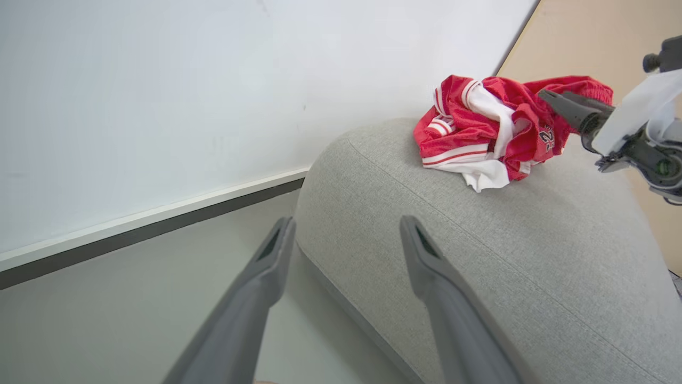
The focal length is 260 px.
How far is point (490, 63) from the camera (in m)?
1.29
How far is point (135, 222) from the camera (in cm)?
47.7
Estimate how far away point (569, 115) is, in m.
0.30
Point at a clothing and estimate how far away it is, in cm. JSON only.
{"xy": [490, 127], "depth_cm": 34.6}
